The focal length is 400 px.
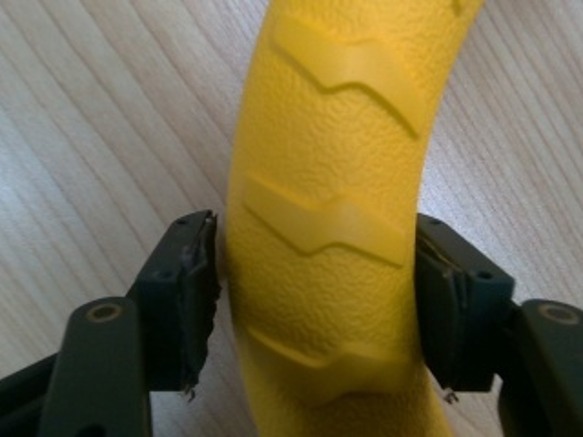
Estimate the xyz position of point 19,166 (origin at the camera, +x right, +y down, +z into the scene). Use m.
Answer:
(-0.075, -0.014, 0.104)

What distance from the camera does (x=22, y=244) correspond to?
10.6 centimetres

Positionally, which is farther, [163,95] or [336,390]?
[163,95]

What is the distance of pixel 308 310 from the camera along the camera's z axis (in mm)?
62

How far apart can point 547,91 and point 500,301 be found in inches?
2.91

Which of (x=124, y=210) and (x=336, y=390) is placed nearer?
(x=336, y=390)

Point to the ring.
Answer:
(330,219)

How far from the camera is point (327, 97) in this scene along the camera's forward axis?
0.058 m

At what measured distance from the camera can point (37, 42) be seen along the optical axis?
0.102 metres

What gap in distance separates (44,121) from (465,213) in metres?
0.119

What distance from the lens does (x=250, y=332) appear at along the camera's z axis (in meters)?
0.068

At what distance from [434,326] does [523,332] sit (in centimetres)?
1.4

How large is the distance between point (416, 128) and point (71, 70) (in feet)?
0.302

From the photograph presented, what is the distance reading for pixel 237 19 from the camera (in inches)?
4.08

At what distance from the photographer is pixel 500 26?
4.28 inches

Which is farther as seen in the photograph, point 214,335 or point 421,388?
point 214,335

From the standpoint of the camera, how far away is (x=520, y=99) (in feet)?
0.364

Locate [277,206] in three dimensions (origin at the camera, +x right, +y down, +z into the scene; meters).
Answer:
(-0.002, -0.002, 0.061)
